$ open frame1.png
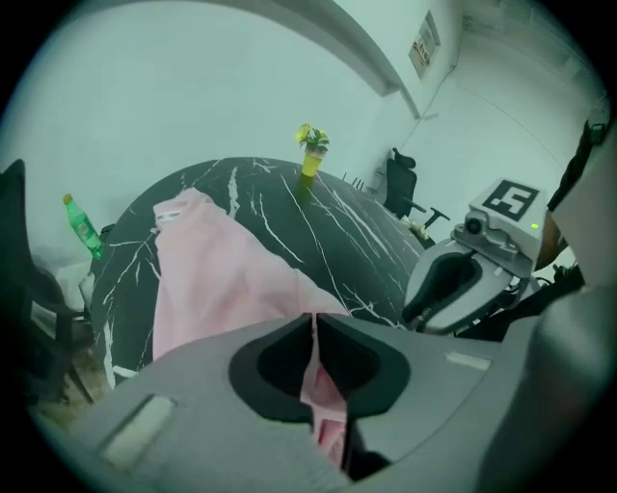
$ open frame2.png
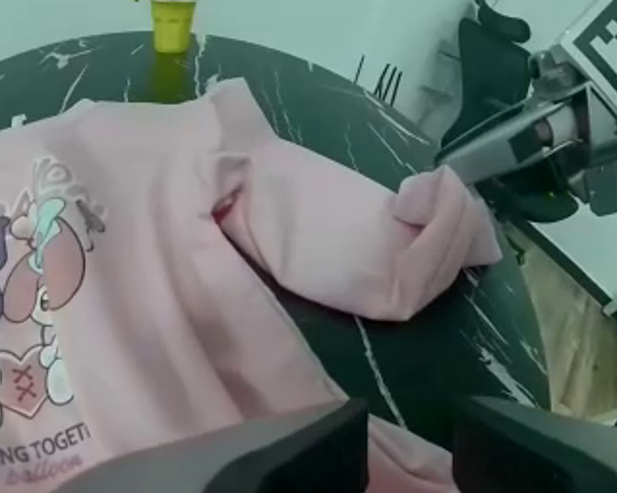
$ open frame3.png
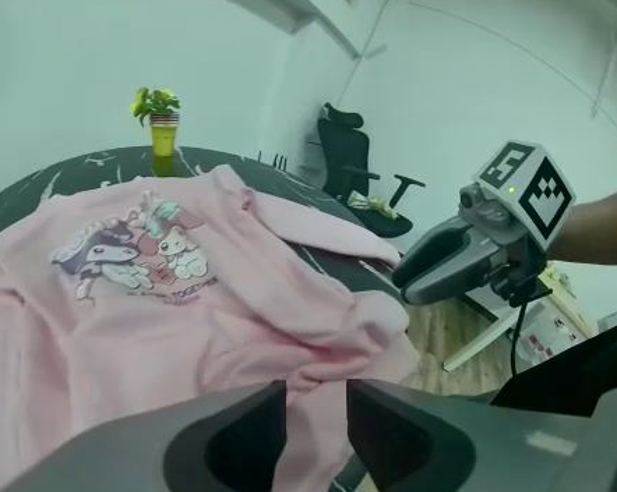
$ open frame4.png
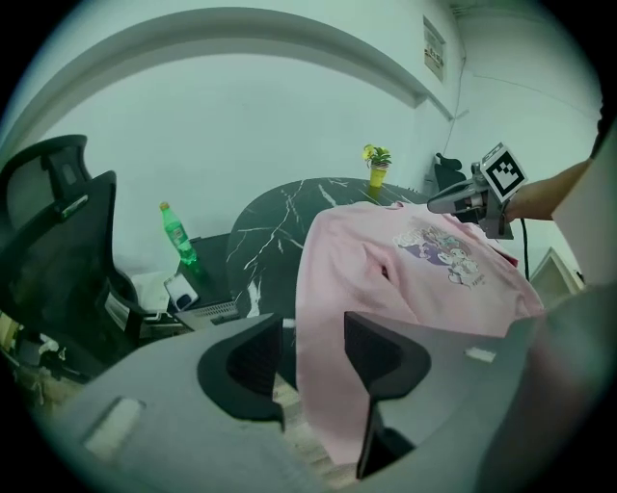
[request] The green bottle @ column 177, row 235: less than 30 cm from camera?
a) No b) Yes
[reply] a) No
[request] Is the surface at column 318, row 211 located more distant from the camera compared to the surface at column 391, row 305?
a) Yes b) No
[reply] a) Yes
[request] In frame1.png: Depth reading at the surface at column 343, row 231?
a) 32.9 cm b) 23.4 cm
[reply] a) 32.9 cm
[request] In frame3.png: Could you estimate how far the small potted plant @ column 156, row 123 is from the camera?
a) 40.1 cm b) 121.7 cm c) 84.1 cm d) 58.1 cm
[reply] a) 40.1 cm
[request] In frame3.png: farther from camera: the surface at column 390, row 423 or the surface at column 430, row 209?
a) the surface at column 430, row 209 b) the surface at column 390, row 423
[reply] a) the surface at column 430, row 209
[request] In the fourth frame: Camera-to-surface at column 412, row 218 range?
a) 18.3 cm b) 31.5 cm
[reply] b) 31.5 cm
